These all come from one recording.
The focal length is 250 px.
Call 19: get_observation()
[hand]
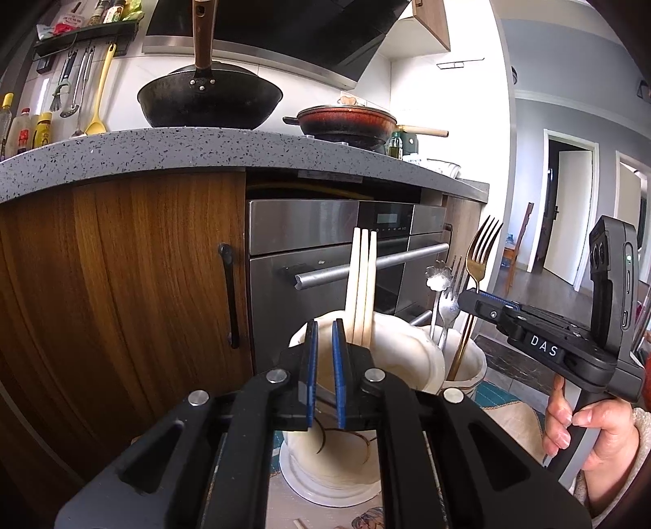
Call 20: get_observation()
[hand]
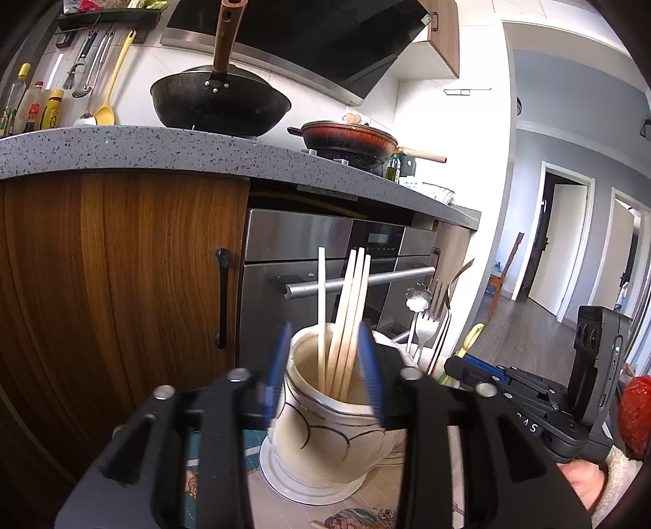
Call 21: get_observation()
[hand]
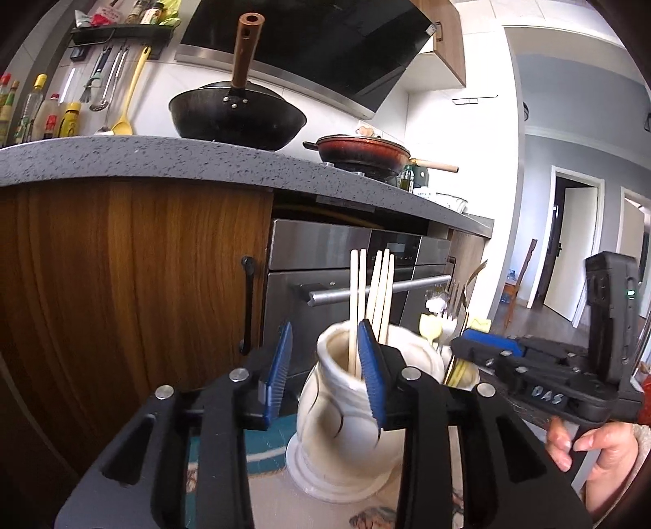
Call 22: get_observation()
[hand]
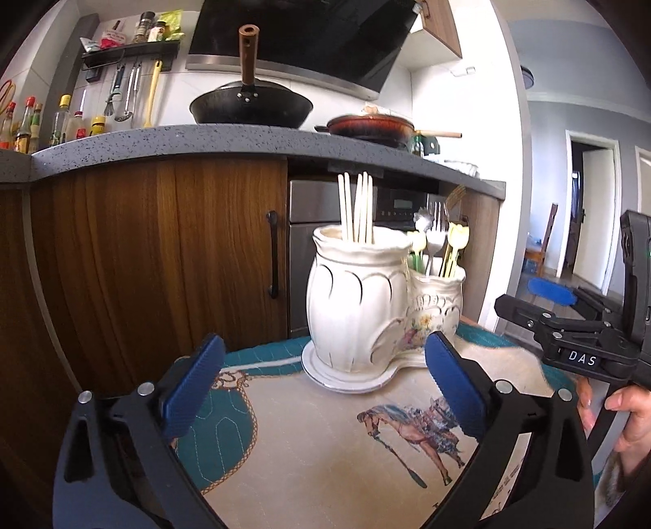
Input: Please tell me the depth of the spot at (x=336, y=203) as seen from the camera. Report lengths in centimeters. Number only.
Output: 46.4
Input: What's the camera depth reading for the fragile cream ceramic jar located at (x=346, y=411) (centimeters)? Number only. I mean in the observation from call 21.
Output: 12.2
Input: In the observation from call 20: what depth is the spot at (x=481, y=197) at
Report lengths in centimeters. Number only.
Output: 92.9
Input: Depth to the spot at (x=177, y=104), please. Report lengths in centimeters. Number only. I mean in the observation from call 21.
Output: 39.2
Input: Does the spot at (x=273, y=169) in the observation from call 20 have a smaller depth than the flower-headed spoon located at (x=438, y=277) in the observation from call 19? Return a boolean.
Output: False
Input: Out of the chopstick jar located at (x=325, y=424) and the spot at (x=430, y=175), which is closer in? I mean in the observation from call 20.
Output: chopstick jar located at (x=325, y=424)
